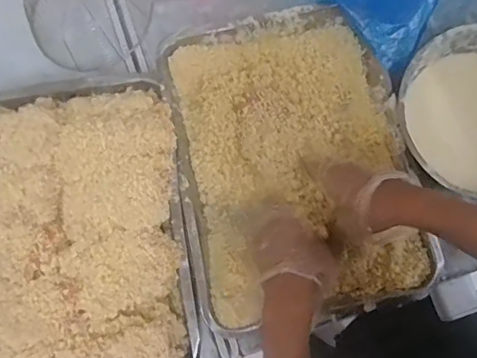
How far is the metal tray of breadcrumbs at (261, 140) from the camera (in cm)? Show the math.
Endpoints: (258, 18), (332, 315)
Physical size ~ 38.3 cm
Size in pixels = sqrt((332 - 258)**2 + (315 - 18)**2) = 306 px
Focal length ~ 500 px
Distance = focal length * physical size / size in pixels = 500 * 38.3 / 306 = 62.6 cm
